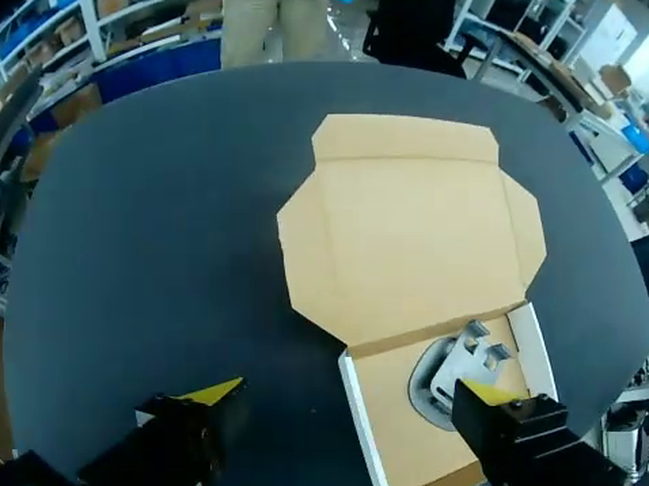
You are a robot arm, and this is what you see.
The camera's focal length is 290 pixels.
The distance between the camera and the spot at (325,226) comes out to 20.9 centimeters.
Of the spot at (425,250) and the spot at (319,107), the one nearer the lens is the spot at (425,250).
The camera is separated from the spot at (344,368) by 21.3 centimeters.
